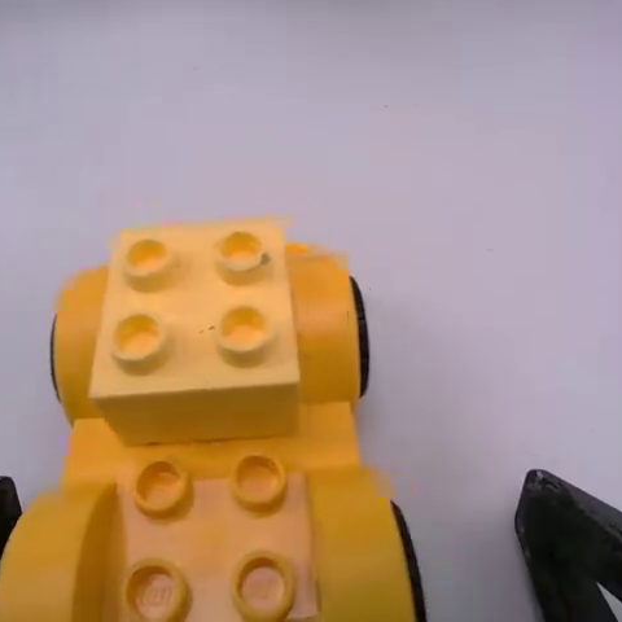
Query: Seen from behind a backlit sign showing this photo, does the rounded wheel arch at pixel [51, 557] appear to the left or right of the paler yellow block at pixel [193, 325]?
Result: right
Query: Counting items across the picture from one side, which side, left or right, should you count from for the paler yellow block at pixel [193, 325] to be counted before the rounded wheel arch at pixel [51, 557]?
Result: right
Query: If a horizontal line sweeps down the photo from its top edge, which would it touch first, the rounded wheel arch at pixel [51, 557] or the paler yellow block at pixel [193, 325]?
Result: the paler yellow block
